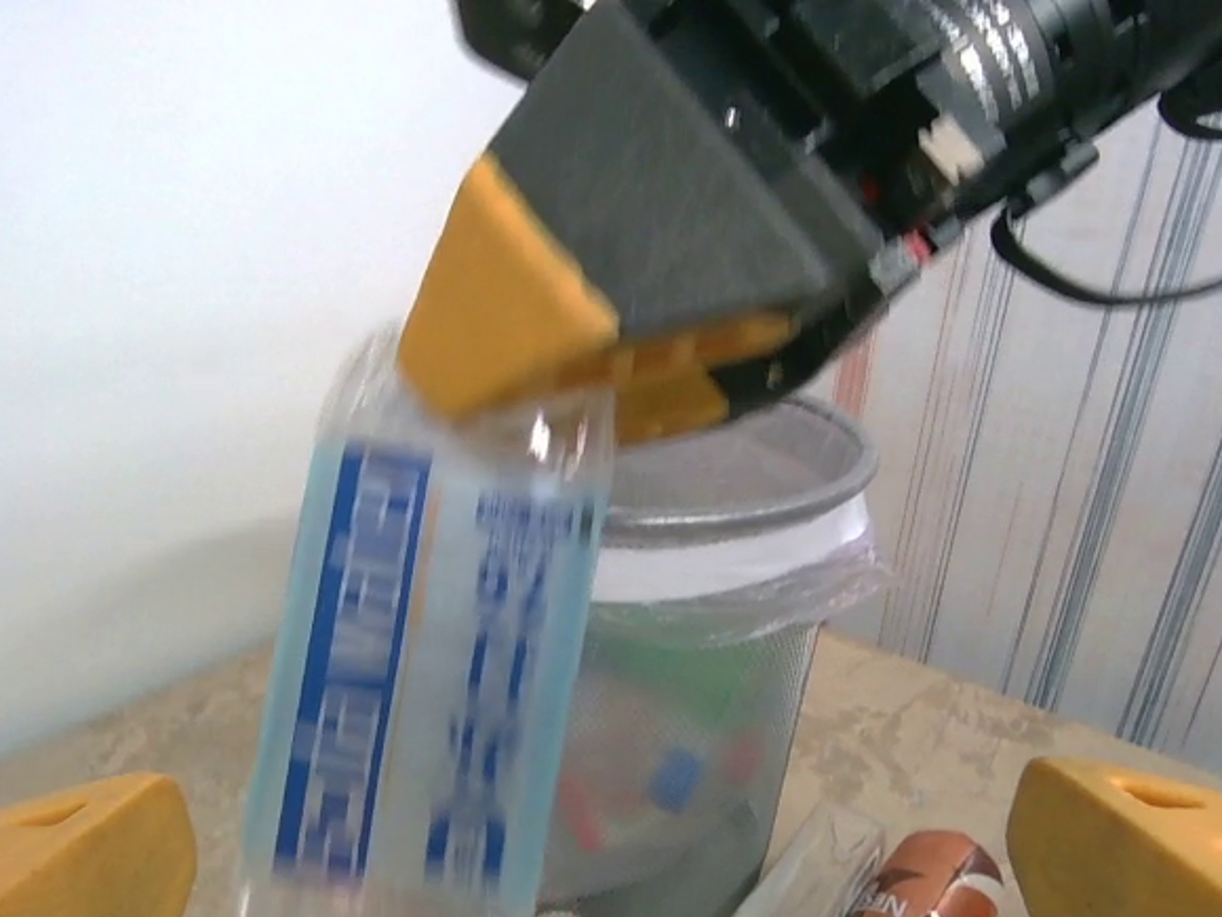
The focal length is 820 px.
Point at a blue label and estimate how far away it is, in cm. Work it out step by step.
Pixel: (352, 662)
Endpoints: (316, 875), (390, 449)
Size in the image = √((390 − 316)² + (875 − 449)²) = 432 px
True size ≈ 7.8 cm
Distance from the camera = focal length × true size / size in the image = 820 × 7.8 / 432 = 14.8 cm
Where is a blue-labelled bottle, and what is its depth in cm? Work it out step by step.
Pixel: (441, 574)
Endpoints: (275, 659), (566, 711)
Size in the image = √((566 − 275)² + (711 − 659)²) = 296 px
True size ≈ 5.2 cm
Distance from the camera = focal length × true size / size in the image = 820 × 5.2 / 296 = 14.4 cm
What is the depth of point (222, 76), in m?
0.578
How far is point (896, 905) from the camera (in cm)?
41.9
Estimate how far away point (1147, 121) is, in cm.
58.1
